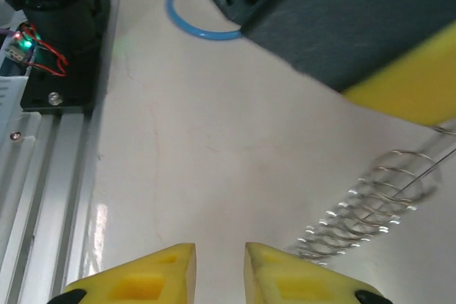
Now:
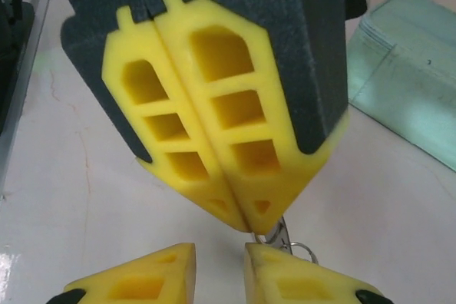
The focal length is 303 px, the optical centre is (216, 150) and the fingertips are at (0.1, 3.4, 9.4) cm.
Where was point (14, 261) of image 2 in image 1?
[109, 204]
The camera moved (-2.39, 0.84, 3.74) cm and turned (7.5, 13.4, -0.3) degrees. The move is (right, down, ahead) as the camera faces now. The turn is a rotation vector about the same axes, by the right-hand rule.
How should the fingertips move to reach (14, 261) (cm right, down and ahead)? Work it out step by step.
In image 1: (109, 204)
Lens distortion: small
With the camera's turn undone = (109, 204) rotated by (-7.5, -13.4, 0.3) degrees = (14, 255)
Parallax in y = 255 - 261 = -6 px, too small to triangulate
Depth ≈ 18.0 cm
Right of the camera ≈ -12.2 cm
Down from the camera ≈ 6.7 cm
From the fingertips = (right, down, depth) - fingertips = (-12.2, 6.7, 18.0) - (0.1, 3.4, 9.4) = (-12.3, 3.3, 8.6) cm
Between the fingers? no
